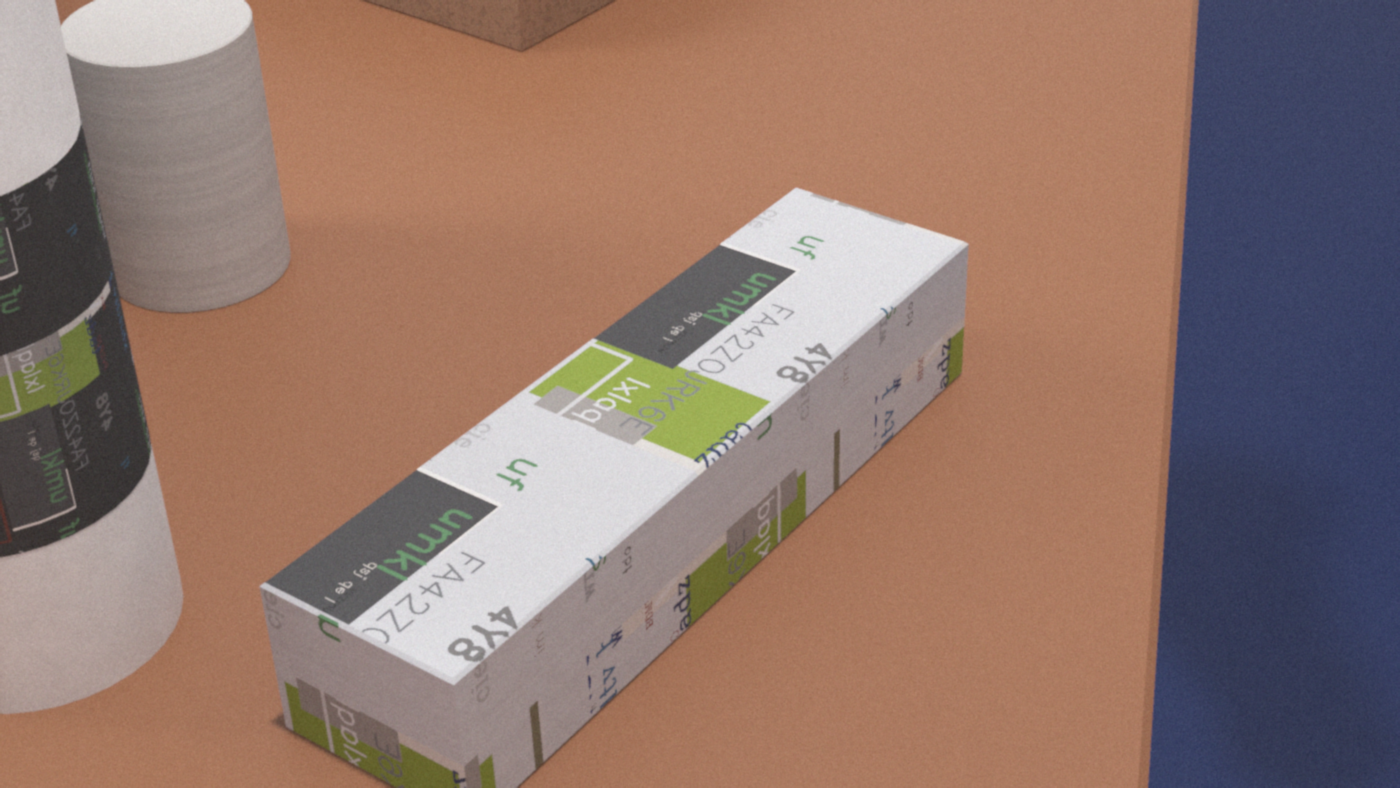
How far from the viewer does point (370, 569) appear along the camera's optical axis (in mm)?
406

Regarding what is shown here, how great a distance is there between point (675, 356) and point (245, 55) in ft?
0.492

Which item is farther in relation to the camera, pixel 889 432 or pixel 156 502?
pixel 889 432

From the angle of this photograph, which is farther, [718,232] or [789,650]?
[718,232]

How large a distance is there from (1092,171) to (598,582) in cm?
25.6

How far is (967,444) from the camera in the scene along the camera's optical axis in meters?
0.499

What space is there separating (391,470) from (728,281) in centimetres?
9.1

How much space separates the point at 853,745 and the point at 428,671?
0.291 ft

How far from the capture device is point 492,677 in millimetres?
390

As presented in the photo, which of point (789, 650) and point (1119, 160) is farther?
point (1119, 160)

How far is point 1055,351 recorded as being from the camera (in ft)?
1.739

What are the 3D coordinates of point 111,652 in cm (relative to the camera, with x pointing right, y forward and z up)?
(-12.1, 43.4, -5.3)

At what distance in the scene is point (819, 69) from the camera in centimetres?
66.4

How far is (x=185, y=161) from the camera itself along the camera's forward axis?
53.2 cm

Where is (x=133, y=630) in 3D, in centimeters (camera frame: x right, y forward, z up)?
(-11.7, 43.7, -4.9)

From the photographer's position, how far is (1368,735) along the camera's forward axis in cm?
150.0

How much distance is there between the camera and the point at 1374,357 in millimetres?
1889
